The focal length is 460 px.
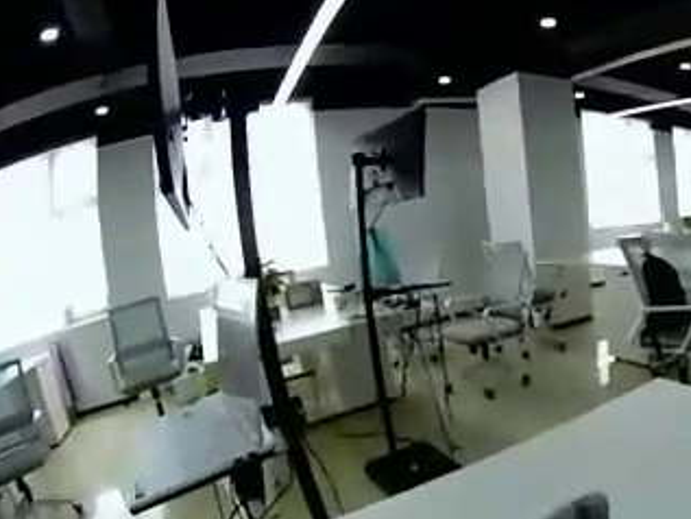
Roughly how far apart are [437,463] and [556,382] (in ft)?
4.23

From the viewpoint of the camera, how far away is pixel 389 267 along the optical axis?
6.141ft

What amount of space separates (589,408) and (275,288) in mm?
2165

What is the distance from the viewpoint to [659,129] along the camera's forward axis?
15.187 ft

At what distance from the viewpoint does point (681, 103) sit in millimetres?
4381

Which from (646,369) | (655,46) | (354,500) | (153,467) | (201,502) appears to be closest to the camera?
(153,467)

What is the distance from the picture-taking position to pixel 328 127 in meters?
4.94

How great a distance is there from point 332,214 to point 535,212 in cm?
204.3

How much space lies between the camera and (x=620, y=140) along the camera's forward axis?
485.3cm

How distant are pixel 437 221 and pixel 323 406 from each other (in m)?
2.54

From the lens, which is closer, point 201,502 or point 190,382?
point 201,502

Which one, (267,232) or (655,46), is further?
(267,232)

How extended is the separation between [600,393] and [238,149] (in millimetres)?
2521

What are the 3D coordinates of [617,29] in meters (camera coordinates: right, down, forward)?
(2.076, -2.125, 3.147)

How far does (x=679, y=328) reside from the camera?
6.045ft

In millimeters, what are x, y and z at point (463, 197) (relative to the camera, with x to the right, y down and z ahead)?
(1271, -704, 5006)

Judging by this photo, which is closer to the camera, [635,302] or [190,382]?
[635,302]

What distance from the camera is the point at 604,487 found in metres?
0.53

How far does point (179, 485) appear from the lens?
60.3 cm

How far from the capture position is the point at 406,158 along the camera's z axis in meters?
1.79

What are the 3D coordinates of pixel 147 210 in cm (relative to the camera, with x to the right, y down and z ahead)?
(-215.1, -58.9, 460.6)

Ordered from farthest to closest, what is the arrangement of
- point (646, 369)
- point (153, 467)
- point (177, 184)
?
point (646, 369) → point (153, 467) → point (177, 184)

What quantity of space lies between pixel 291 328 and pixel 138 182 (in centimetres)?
320.9
